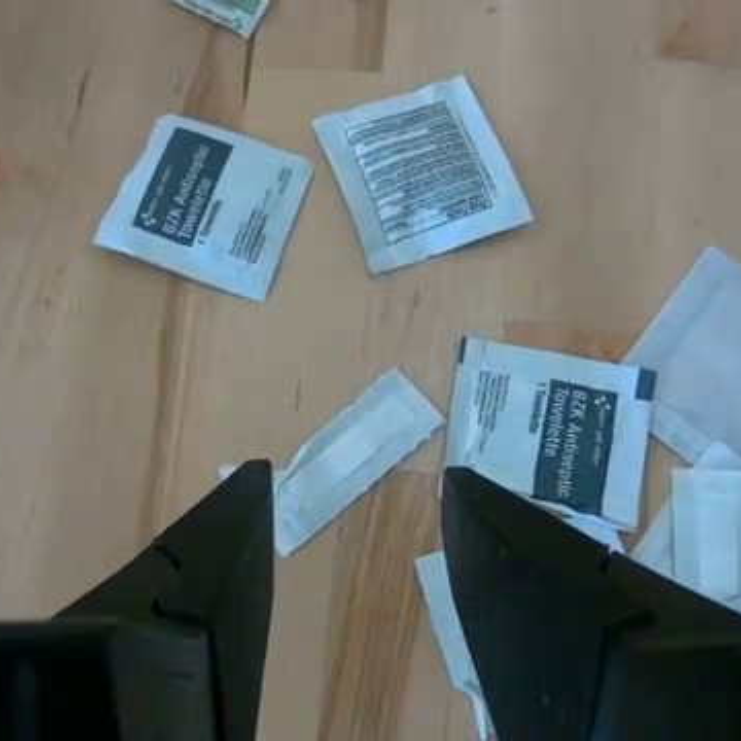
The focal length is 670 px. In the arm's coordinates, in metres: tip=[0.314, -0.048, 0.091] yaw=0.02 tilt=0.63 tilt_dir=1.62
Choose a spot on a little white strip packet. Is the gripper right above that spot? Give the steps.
Little white strip packet: at (348, 453)
Where the gripper would land: (346, 523)
Gap right in the image ≈ 0.000 m
Gap up in the image ≈ 0.020 m
Image right, in the arm's axes = (cos(yaw), sin(yaw)) = (cos(0.02), sin(0.02)) = (1.000, 0.020)
Image up, in the arm's axes = (-sin(yaw), cos(yaw)) = (-0.020, 1.000)
Move = gap right × image right + gap up × image up = 0.000 × (1.000, 0.020) + 0.020 × (-0.020, 1.000) = (0.000, 0.020) m
New position = tip + move = (0.314, -0.048) + (0.000, 0.020) = (0.314, -0.028) m
Length of the move = √(0.000² + 0.020²) = 0.02000 m
Lined up (within 0.02 m)? 0.02000 ≥ 0.02, so no
